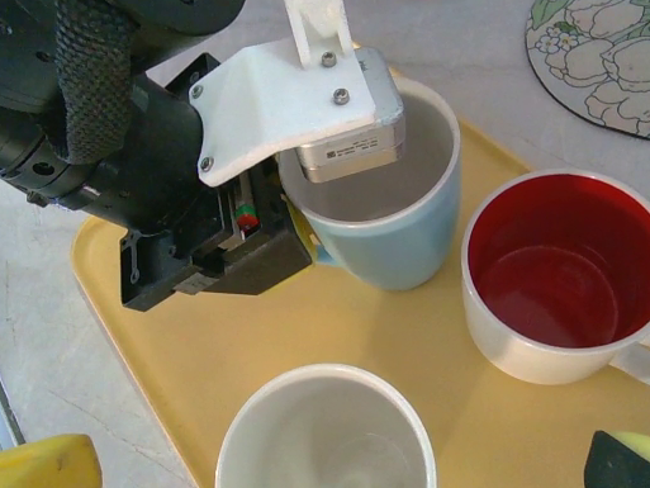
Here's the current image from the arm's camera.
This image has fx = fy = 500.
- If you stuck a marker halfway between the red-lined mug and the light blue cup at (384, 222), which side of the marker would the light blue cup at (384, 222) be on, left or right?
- left
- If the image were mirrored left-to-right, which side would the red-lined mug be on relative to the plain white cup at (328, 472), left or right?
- left
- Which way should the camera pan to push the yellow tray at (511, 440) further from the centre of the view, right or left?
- left
